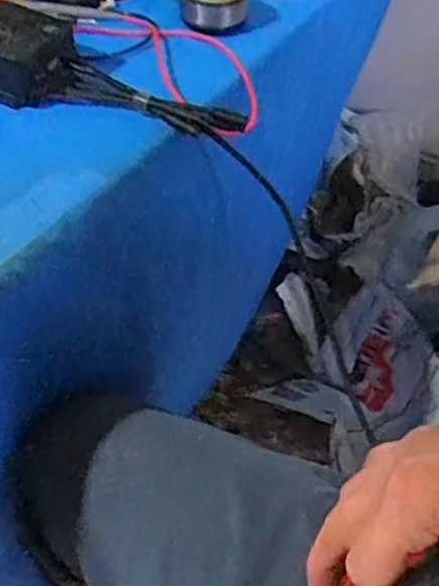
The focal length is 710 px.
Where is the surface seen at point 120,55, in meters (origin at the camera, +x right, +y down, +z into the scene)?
(-0.091, -0.218, 0.652)

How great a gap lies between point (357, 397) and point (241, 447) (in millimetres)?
632

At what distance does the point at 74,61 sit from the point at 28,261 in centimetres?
20.3

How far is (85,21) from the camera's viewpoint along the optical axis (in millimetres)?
676

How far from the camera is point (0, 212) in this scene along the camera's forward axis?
503 millimetres

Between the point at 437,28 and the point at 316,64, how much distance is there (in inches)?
8.88

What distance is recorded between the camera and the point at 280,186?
103.6 centimetres

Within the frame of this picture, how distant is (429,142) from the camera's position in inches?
44.19

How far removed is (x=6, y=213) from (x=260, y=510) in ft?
0.87

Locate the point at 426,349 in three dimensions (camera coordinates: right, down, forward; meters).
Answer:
(0.313, 0.085, 1.059)

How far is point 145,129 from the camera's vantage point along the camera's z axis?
57.7 centimetres

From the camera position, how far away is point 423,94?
1.06 m

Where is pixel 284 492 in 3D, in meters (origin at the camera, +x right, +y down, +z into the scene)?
(0.043, 0.132, 0.472)

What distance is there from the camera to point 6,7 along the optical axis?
0.60 m

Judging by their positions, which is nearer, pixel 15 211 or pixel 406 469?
pixel 406 469

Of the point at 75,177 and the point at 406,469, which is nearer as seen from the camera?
the point at 406,469

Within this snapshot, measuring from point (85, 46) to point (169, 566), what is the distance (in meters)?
0.45

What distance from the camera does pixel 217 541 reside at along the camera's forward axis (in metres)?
0.47

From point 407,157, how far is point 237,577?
760mm

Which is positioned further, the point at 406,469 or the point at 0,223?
the point at 0,223

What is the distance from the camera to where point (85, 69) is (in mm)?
588
